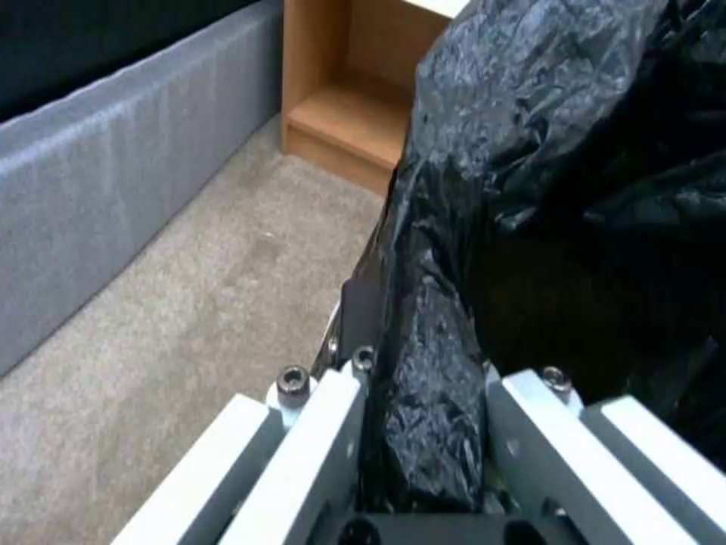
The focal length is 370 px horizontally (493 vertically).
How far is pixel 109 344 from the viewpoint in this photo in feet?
1.490

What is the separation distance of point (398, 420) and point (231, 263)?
527 millimetres

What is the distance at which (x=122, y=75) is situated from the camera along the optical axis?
1.543 feet

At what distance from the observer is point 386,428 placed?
8.6 centimetres

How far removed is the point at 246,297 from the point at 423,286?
0.473m

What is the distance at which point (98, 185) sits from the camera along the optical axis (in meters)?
0.443

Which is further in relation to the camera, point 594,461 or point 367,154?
point 367,154

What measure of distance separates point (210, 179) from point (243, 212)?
3.35 inches

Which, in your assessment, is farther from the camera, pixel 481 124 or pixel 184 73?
pixel 184 73

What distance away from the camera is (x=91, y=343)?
451 mm

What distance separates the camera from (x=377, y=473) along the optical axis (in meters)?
0.086

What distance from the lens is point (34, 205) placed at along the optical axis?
38.2 cm

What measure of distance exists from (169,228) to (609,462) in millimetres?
626

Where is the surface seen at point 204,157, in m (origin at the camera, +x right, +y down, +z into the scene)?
(-0.266, -0.144, 0.623)

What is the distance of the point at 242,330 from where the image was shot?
0.505 meters

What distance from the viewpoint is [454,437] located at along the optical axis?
83 millimetres

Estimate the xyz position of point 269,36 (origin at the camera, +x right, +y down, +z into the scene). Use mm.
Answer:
(-180, -344, 721)

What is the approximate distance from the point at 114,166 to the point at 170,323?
0.534 ft

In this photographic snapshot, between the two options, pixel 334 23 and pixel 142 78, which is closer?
pixel 142 78

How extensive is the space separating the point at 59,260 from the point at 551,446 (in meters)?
0.523

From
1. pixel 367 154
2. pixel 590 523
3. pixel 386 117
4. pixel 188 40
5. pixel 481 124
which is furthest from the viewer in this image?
pixel 386 117

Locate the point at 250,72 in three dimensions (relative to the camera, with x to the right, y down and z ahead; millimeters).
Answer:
(-209, -281, 695)

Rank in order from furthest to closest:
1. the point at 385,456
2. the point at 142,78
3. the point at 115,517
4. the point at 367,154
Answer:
the point at 367,154, the point at 142,78, the point at 115,517, the point at 385,456
